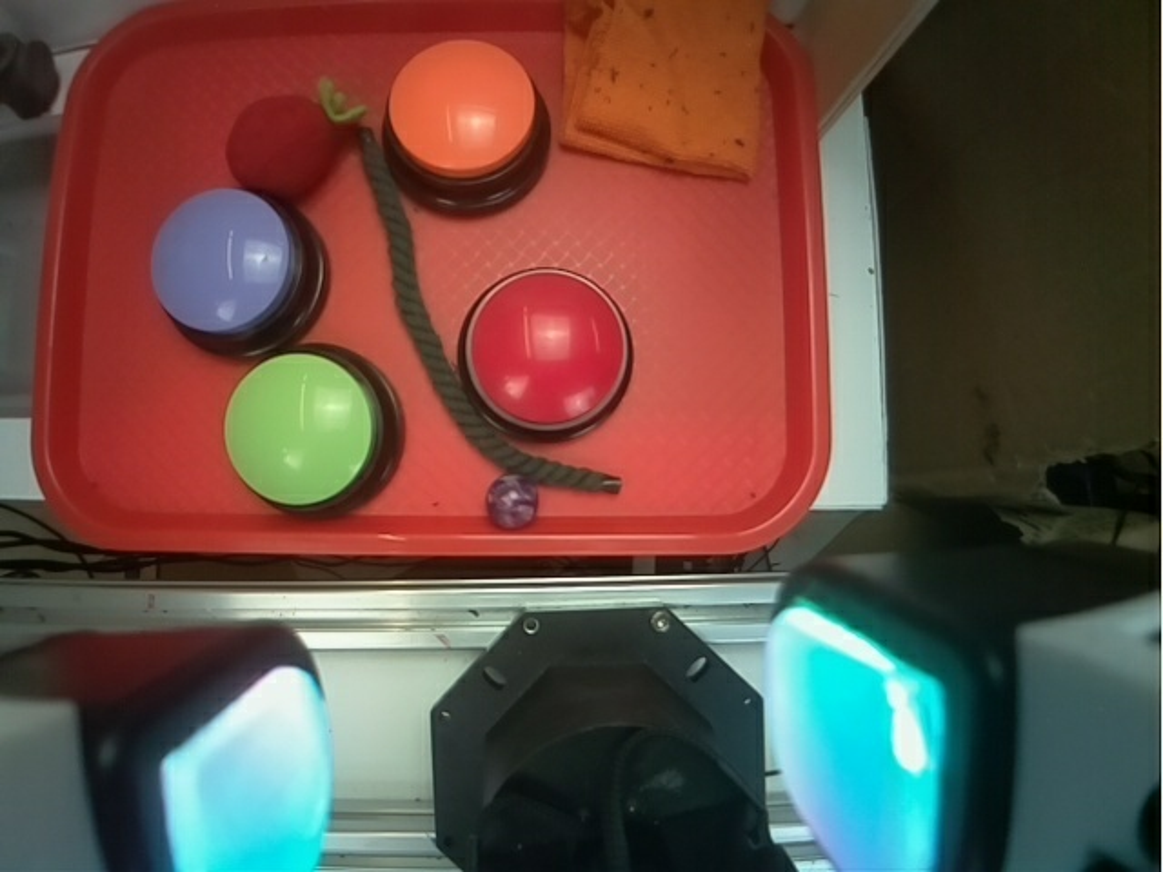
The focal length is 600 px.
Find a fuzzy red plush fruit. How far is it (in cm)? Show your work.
Position in the image: (278, 144)
Opposite edges: (250, 104), (330, 170)
Apparent span = sqrt((330 - 250)**2 + (170 - 104)**2) = 104 px
Real span ~ 4.6 cm
Distance from the camera = focal length * real span / apparent span = 600 * 4.6 / 104 = 26.5 cm
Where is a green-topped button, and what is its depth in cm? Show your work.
Position in the image: (302, 427)
Opposite edges: (226, 429), (402, 429)
Apparent span = 402 - 226 = 176 px
Real span ~ 7.9 cm
Distance from the camera = focal length * real span / apparent span = 600 * 7.9 / 176 = 26.9 cm
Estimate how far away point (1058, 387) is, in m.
0.27
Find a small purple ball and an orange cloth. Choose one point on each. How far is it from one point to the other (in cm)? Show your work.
Small purple ball: pixel (513, 500), depth ~ 28.4 cm
Orange cloth: pixel (662, 82), depth ~ 29.5 cm
Gap across the image ~ 22.2 cm
Depth gap = 29.5 - 28.4 = 1.1 cm
Distance = sqrt(gap across the image**2 + depth gap**2) = sqrt(22.2**2 + 1.1**2) = 22.2 cm
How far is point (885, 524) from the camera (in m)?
0.32
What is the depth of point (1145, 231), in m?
0.21
